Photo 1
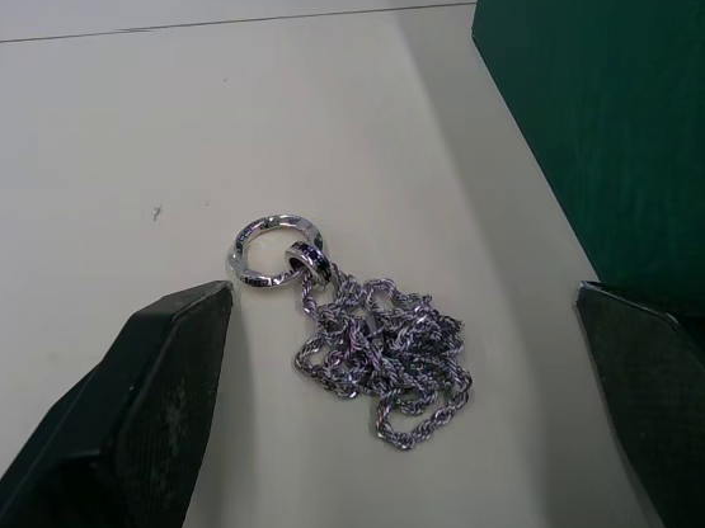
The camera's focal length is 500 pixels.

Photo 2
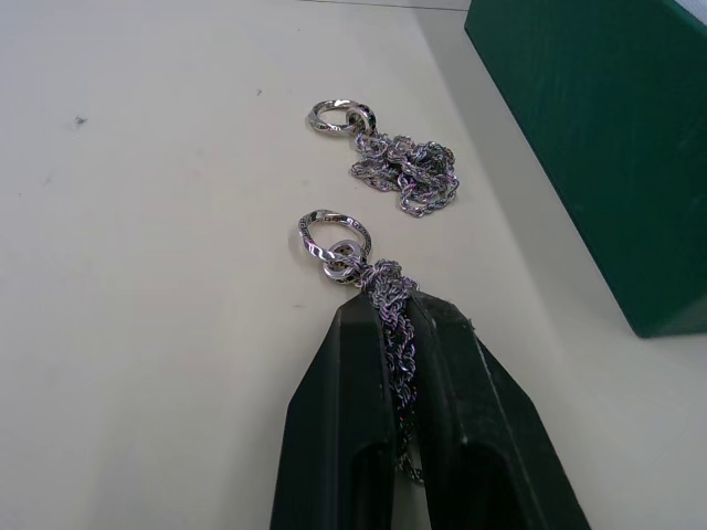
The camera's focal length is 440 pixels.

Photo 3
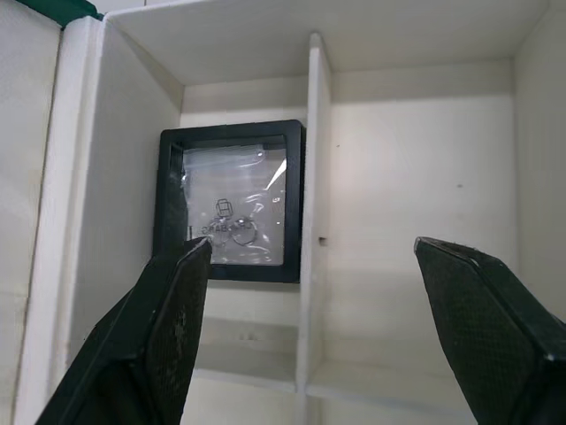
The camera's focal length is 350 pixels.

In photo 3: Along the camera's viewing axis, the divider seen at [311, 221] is 127 millimetres out.
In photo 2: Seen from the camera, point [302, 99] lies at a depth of 154 millimetres.
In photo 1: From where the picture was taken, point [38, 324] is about 98 millimetres away.
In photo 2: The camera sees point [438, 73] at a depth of 175 millimetres.
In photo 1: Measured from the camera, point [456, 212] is 117 millimetres away.
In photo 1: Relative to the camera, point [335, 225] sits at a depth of 114 millimetres.
